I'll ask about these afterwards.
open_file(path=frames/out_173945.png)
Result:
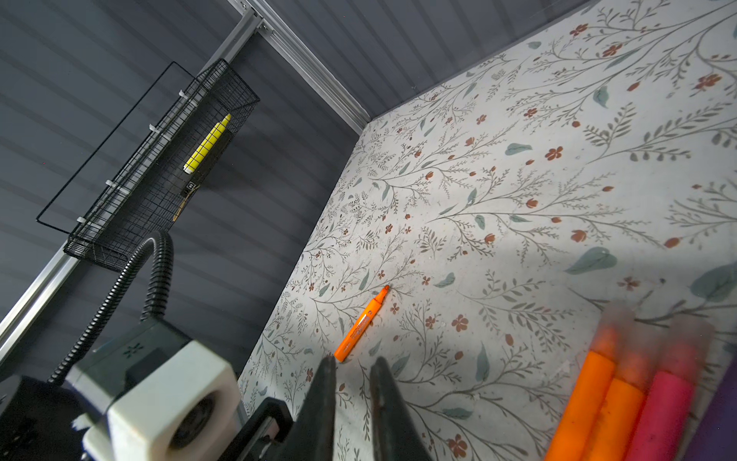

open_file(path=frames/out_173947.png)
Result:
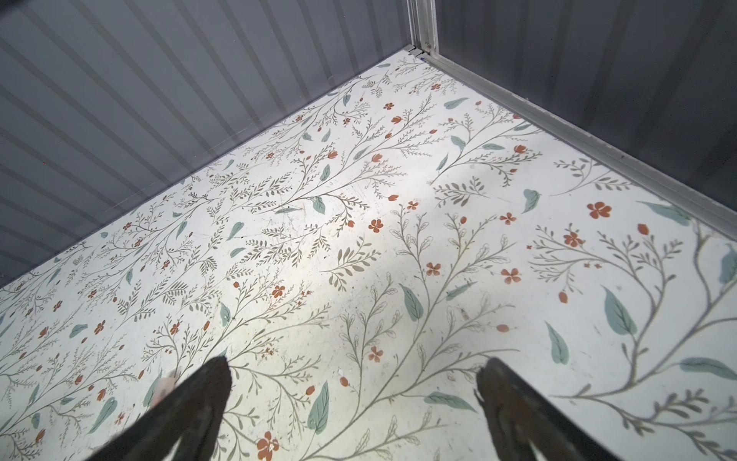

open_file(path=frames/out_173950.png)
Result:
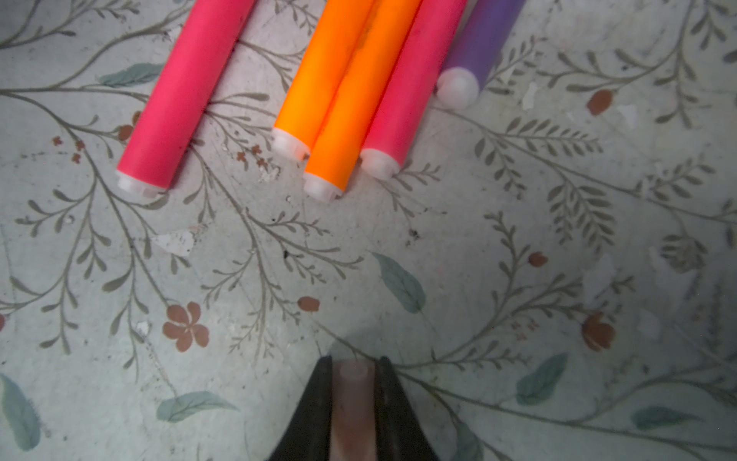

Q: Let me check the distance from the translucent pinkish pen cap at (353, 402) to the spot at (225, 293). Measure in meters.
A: 0.061 meters
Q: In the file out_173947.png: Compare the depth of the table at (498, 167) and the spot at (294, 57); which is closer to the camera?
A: the table at (498, 167)
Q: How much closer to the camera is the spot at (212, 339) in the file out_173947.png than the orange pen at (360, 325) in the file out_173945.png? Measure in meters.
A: 0.074 meters
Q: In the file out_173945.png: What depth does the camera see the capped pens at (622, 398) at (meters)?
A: 0.156 meters
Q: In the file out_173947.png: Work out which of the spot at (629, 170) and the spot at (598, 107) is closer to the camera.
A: the spot at (629, 170)
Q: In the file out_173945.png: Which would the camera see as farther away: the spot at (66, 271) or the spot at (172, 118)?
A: the spot at (172, 118)
